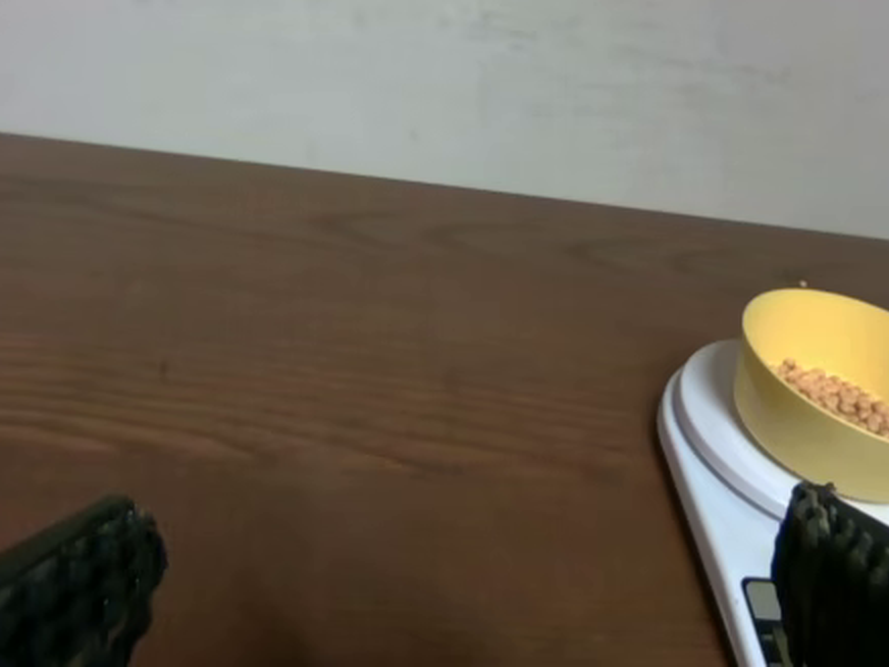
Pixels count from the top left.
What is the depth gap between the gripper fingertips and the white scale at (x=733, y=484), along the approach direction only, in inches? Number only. 6.5
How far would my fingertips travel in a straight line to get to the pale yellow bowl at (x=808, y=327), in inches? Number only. 12.8
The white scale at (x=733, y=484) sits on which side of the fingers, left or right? right
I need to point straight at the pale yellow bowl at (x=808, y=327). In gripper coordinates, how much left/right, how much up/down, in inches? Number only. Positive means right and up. [7.3, -4.0]
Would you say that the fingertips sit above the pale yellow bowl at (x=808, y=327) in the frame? no
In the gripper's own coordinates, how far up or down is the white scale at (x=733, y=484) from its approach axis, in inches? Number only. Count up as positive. -5.4
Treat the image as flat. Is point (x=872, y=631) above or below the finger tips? below
